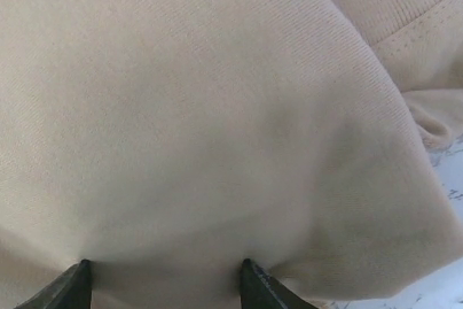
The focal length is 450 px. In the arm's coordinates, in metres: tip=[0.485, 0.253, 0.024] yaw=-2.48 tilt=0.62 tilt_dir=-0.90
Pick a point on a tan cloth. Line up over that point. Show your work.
Tan cloth: at (167, 108)
Where the gripper would land: (164, 275)
Offset right in the picture ≈ 0.001 m
Offset up in the picture ≈ 0.054 m
Picture right, in the arm's axes = (cos(yaw), sin(yaw)) = (cos(-2.48), sin(-2.48)) = (-0.789, -0.614)
Picture up, in the arm's axes = (-sin(yaw), cos(yaw)) = (0.614, -0.789)
Move = offset right × picture right + offset up × picture up = 0.001 × (-0.789, -0.614) + 0.054 × (0.614, -0.789) = (0.032, -0.043) m
Goal = tip + move = (0.485, 0.253) + (0.032, -0.043) = (0.517, 0.210) m
Length of the move = √(0.032² + (-0.043)²) = 0.054 m
Lined up before the move (within 0.02 m)? 0.054 ≥ 0.02, so no
